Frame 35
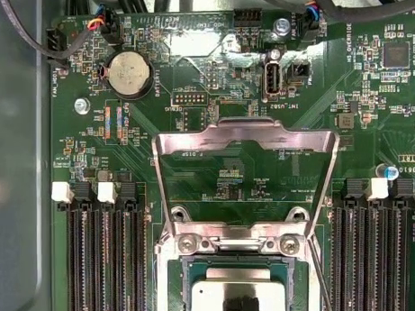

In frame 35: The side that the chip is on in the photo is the right.
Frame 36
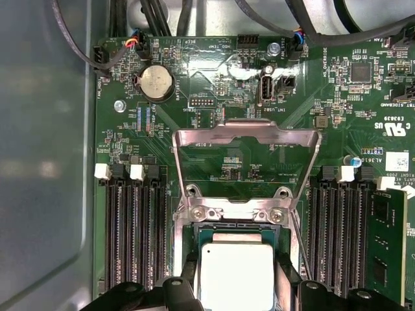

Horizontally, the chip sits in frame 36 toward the right.
